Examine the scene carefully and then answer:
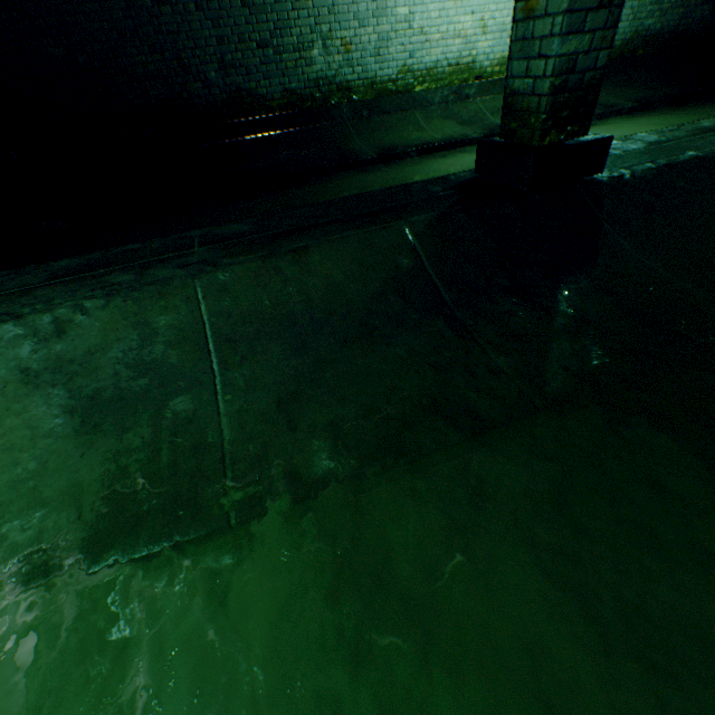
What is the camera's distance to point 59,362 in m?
1.71

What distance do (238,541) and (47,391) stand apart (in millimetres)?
1172

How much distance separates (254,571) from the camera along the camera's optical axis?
121 centimetres

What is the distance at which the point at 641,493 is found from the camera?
1.28 metres

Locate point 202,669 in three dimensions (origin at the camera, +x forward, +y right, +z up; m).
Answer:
(1.03, -0.44, -0.90)

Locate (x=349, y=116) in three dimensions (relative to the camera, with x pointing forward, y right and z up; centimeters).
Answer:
(619, -15, 417)

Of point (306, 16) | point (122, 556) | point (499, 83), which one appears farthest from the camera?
point (499, 83)

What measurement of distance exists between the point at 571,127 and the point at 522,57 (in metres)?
0.54

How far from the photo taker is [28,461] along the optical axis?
4.79 ft

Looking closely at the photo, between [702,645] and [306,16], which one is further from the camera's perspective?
[306,16]

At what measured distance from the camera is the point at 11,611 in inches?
43.5

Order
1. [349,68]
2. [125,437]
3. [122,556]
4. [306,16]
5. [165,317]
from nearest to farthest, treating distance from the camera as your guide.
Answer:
[122,556], [125,437], [165,317], [306,16], [349,68]

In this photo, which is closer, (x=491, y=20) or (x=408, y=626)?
(x=408, y=626)

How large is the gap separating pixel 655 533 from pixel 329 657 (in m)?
1.10

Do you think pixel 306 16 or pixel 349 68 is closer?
pixel 306 16

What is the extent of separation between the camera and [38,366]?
1.70 meters

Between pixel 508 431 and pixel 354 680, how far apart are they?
99 cm

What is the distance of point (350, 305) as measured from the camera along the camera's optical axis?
6.32 ft

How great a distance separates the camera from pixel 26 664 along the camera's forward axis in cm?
108

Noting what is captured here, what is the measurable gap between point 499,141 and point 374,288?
1653 millimetres

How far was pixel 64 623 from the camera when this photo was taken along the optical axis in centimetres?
115

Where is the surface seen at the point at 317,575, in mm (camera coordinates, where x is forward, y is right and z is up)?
(1183, -131, -723)

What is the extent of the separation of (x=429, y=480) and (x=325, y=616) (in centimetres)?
58
